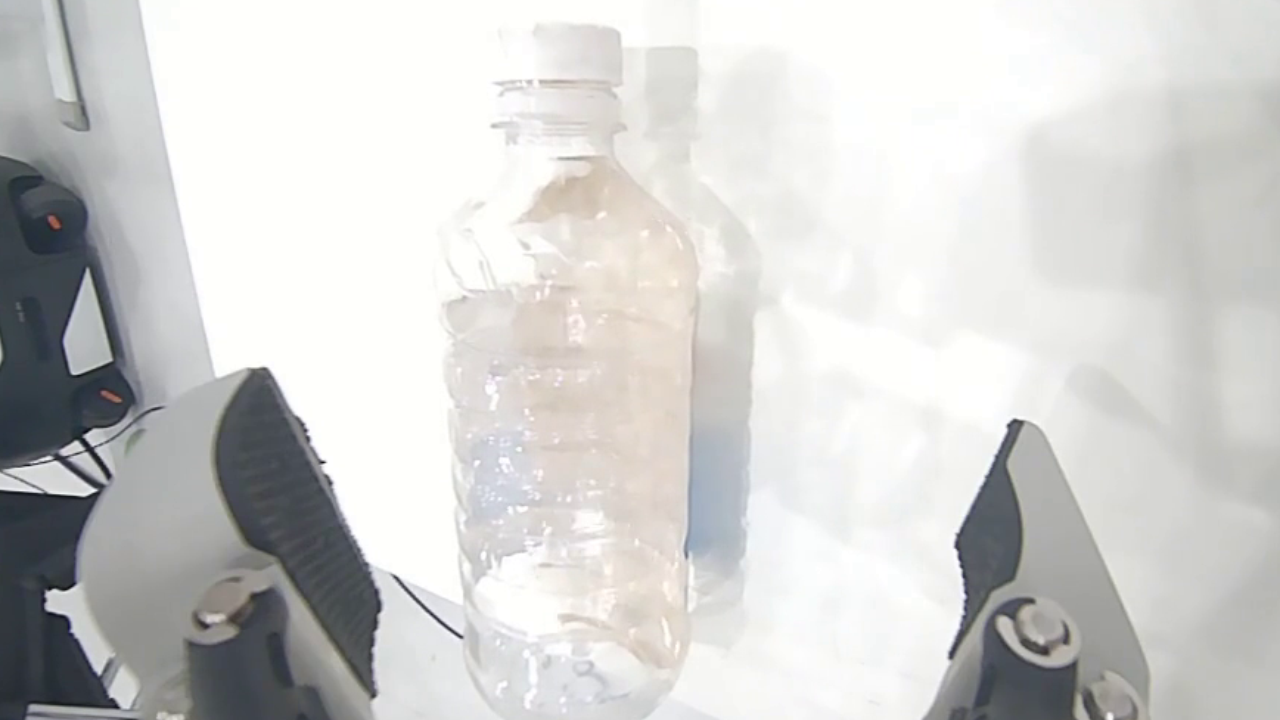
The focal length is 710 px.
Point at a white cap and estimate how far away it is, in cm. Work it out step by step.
Location: (547, 52)
Edges: (502, 53), (622, 56)
Span in pixels = sqrt((622 - 502)^2 + (56 - 53)^2) = 120 px
Real span: about 2.6 cm
Depth = focal length * real span / span in pixels = 710 * 2.6 / 120 = 15.4 cm
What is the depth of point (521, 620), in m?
0.183
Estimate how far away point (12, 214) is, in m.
1.390
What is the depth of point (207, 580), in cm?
8.6
